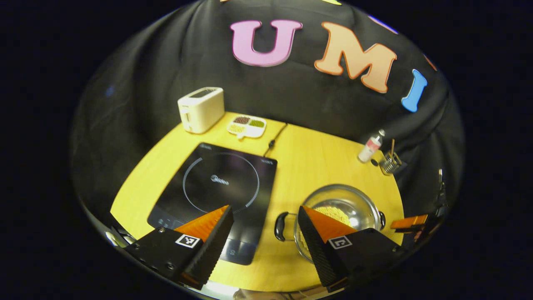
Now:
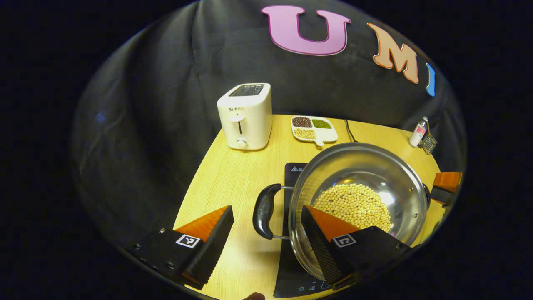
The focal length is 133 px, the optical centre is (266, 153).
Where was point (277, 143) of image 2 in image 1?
[215, 131]
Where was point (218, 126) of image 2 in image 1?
hidden
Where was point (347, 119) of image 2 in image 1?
[290, 123]
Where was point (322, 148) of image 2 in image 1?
[240, 140]
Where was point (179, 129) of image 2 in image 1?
[165, 114]
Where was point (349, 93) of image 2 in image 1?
[291, 99]
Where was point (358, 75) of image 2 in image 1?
[302, 82]
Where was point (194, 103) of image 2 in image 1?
[178, 97]
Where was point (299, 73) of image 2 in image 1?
[247, 81]
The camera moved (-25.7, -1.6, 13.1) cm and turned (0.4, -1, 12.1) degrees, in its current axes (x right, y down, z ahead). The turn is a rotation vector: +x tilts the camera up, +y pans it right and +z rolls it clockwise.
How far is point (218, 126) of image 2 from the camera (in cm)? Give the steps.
In image 1: hidden, so can't triangulate
Depth ≈ 53.3 cm
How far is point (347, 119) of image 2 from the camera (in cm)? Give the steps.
In image 1: (290, 123)
Lens distortion: too large to triangulate
Depth ≈ 47.6 cm
